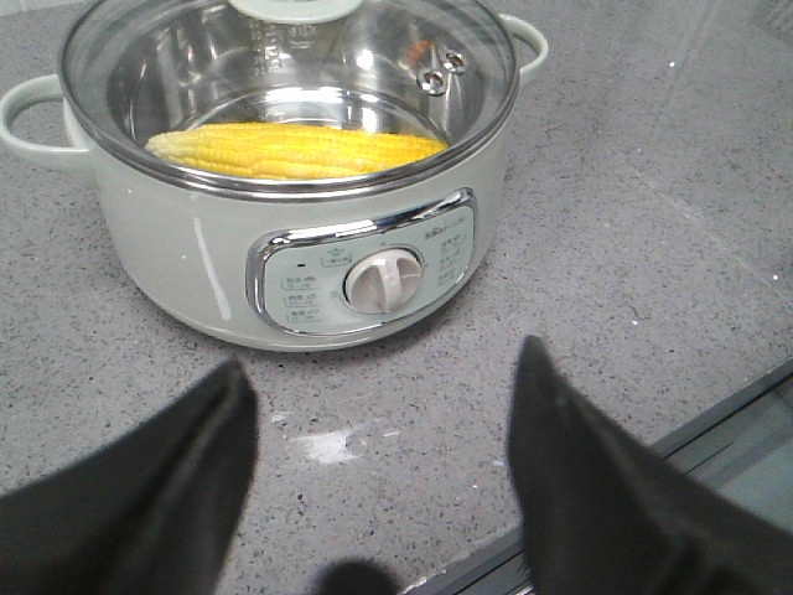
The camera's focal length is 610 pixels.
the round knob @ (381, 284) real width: 3.9 centimeters.
